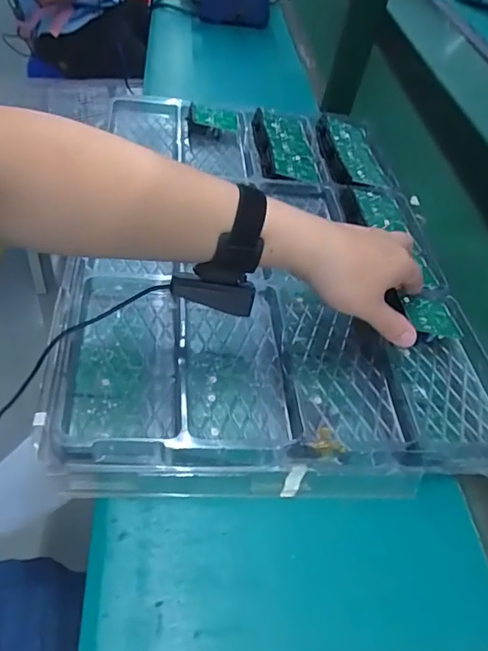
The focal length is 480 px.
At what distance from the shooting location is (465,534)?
401 millimetres

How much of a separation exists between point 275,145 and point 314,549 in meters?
0.491

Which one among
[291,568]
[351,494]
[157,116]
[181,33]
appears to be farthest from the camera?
[181,33]

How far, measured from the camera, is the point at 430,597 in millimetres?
363

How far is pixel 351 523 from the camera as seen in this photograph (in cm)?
39.1

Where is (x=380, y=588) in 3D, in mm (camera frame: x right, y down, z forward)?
(99, 194, 362)

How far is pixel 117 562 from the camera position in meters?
0.337

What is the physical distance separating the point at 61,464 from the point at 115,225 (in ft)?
0.599

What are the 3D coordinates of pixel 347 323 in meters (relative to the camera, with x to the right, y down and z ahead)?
(0.101, -0.001, 0.490)

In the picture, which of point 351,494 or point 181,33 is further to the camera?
point 181,33

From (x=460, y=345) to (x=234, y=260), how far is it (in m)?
0.258

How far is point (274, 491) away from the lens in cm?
38.8

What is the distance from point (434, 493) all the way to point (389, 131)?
1.810 feet

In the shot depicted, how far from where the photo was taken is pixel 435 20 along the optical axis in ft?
4.417

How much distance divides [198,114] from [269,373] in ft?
1.341

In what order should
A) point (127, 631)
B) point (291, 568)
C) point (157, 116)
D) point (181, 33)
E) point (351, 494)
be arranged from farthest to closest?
point (181, 33) > point (157, 116) > point (351, 494) > point (291, 568) > point (127, 631)

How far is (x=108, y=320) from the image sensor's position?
0.448 m

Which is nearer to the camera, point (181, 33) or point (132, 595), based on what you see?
point (132, 595)

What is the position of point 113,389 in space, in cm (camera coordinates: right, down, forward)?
(-11.3, 5.6, 40.6)

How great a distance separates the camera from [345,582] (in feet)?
1.182

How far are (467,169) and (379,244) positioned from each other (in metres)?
0.423

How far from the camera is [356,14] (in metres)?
0.707
